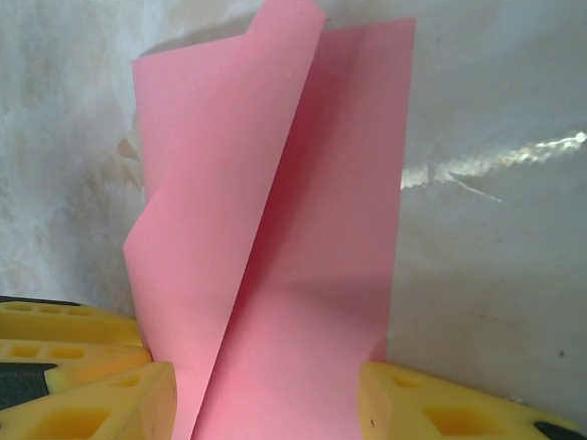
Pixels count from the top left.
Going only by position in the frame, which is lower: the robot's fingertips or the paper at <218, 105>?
The robot's fingertips.
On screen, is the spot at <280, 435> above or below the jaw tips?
Below.
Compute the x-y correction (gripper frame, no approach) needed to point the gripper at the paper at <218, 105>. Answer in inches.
0.5 inches to the left / 2.2 inches up.
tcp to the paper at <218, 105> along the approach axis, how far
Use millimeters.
41 millimeters.
